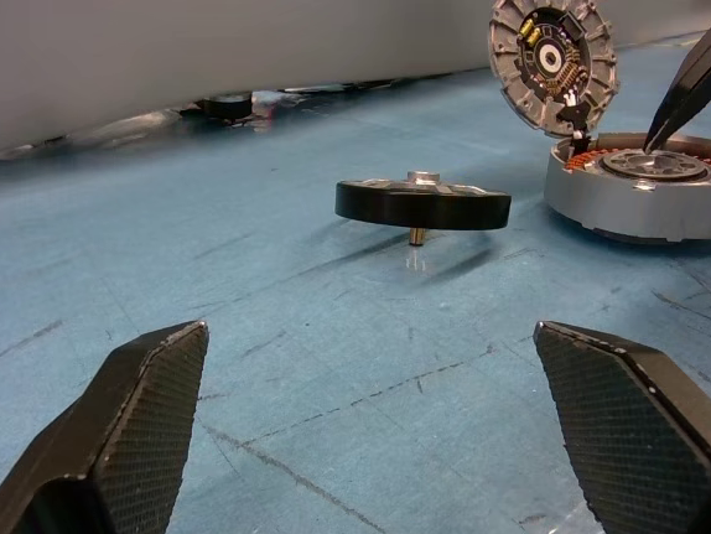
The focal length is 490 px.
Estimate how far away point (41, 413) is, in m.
0.161
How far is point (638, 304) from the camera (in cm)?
19.0
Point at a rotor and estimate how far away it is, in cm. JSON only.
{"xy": [423, 202], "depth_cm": 20.5}
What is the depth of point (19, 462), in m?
0.061
